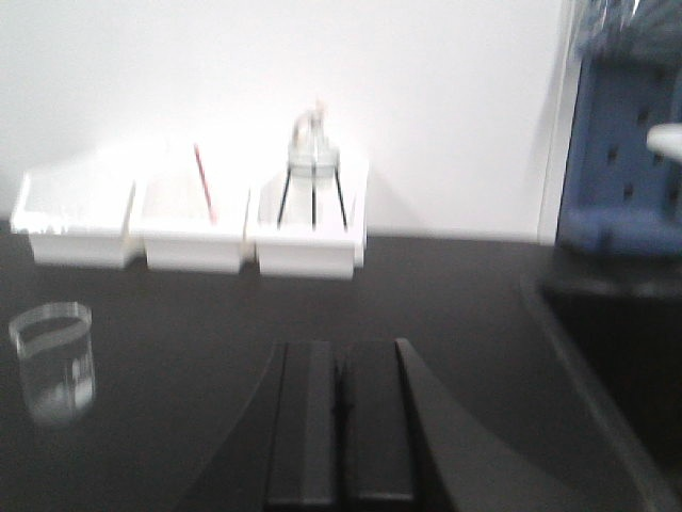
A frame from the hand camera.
> Quick one: the spot at pixel (408,484) nearer the lens than the spot at pixel (232,36)? True or false?
true
> What depth does the camera see the spot at pixel (115,111) at in inches?
about 33.7 inches
> the spot at pixel (102,291) vs the spot at pixel (87,76), which is further away
the spot at pixel (87,76)
> The spot at pixel (317,69) is how far from the camera in inches?
about 32.3 inches
